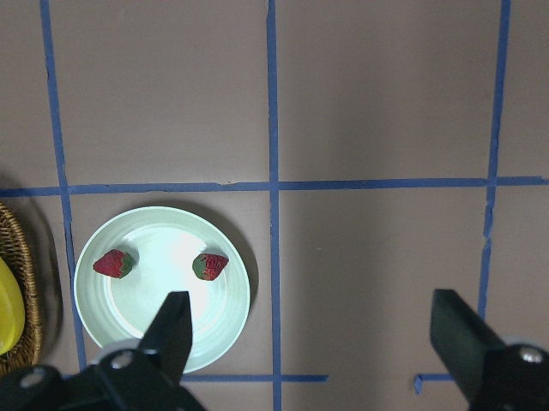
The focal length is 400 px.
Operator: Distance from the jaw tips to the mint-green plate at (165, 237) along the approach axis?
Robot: Approx. 286 mm.
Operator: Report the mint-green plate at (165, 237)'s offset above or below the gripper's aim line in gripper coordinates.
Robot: Down 60 mm.
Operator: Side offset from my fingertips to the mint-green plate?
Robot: Left 150 mm.
